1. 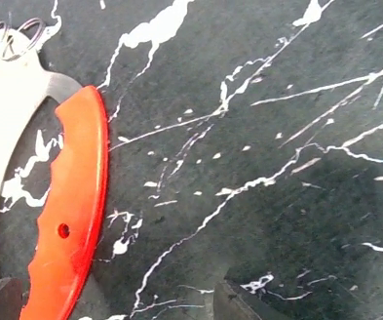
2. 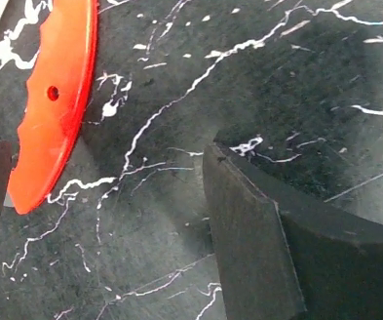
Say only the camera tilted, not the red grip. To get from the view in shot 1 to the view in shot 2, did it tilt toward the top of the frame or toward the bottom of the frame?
Toward the bottom of the frame.

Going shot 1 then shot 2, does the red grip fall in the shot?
No.

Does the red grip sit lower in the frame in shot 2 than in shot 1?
No.

